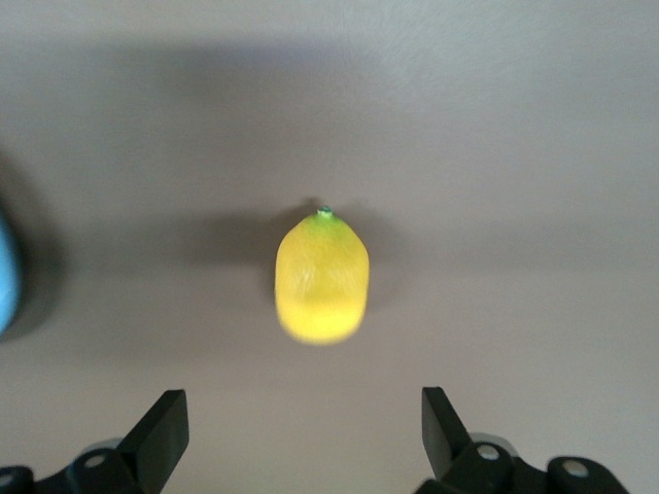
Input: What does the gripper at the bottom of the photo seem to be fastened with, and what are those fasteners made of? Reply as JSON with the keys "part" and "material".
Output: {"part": "screws or bolts", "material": "metal"}
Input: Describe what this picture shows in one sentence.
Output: A yellow lemon-like fruit with a green tip lies on a plain greyish surface between two black gripper fingers, with part of a blue object at the left edge.
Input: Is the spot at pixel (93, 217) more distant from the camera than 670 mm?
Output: No.
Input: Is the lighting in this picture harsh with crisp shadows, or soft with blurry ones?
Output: Soft, with blurry shadows
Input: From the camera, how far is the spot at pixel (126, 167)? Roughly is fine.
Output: 268 mm.
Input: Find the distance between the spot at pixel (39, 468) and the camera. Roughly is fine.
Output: 402 mm.
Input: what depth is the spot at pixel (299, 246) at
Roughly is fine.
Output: 238 mm.
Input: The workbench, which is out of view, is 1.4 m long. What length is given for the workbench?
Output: 1.4 m
